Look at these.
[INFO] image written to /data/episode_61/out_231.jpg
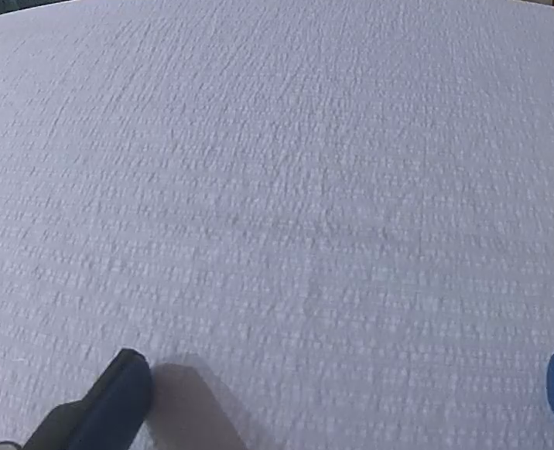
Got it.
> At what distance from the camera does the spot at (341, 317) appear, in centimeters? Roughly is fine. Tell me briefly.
Close to 12 cm.
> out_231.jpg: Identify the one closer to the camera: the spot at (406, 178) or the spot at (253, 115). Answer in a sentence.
The spot at (406, 178) is nearer.
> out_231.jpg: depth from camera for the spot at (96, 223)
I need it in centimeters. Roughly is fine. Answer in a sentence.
The depth is 15 cm.
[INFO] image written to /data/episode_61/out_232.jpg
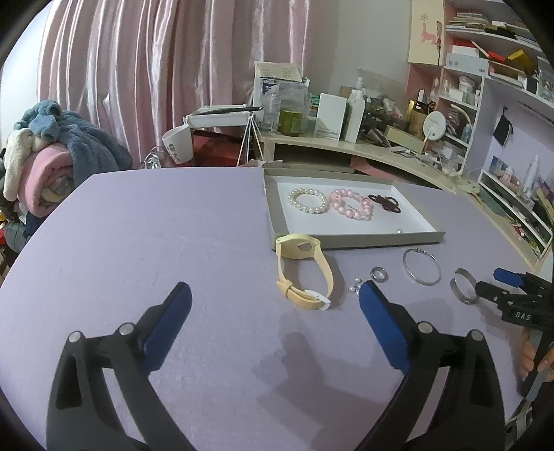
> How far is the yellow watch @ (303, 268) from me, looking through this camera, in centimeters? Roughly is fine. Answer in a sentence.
The depth is 24 cm.
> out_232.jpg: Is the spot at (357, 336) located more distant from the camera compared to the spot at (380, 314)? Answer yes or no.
yes
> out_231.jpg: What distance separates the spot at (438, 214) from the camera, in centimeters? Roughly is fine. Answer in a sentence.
The depth is 14 cm.
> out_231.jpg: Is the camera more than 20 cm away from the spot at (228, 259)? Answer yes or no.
no
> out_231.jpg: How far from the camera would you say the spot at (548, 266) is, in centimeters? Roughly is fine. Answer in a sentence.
That's 12 cm.
